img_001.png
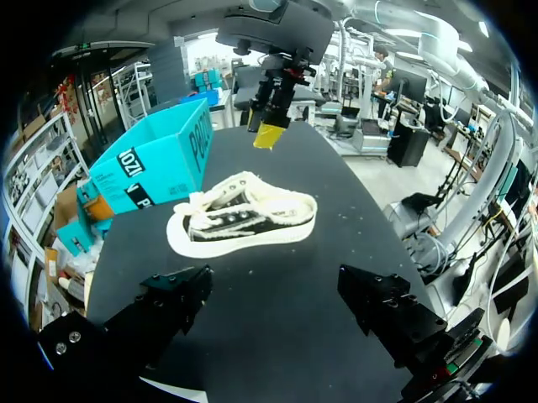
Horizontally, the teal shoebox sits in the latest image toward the left.
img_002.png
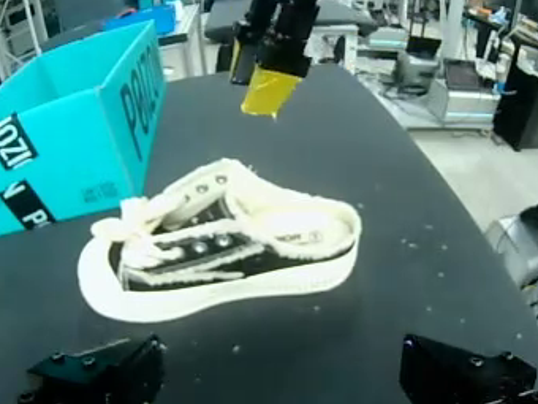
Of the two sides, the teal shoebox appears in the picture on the left.
